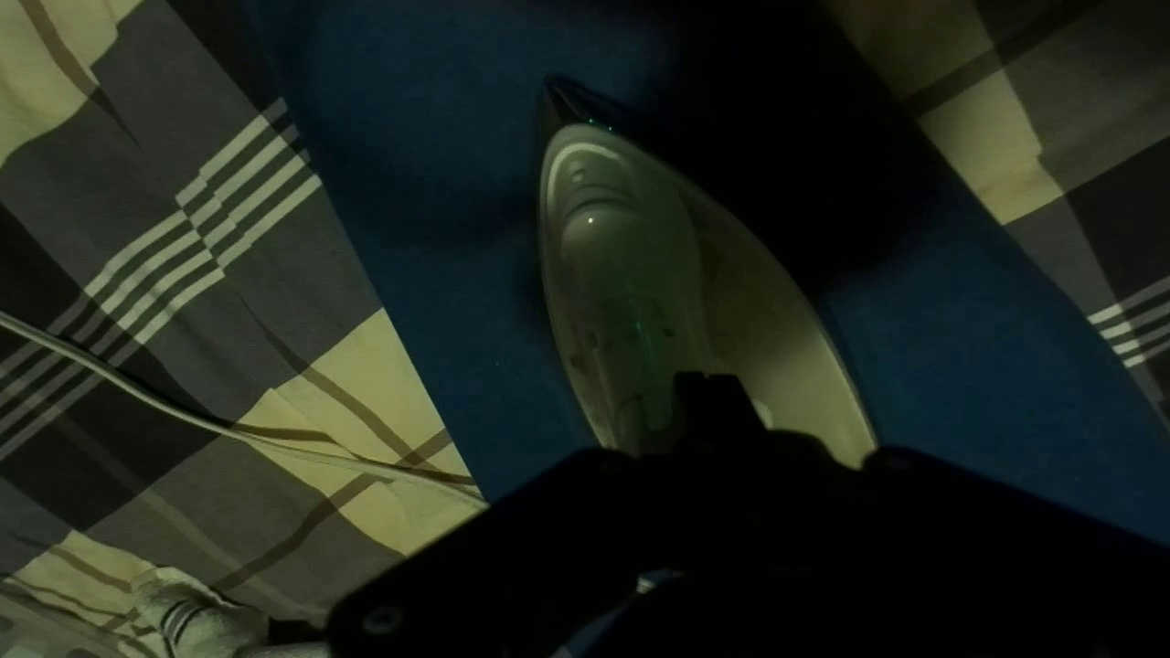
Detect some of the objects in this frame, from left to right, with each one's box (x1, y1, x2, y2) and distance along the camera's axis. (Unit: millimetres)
plaid bed sheet: [0, 0, 1170, 655]; 317 mm
blue ironing board: [246, 0, 1170, 543]; 277 mm

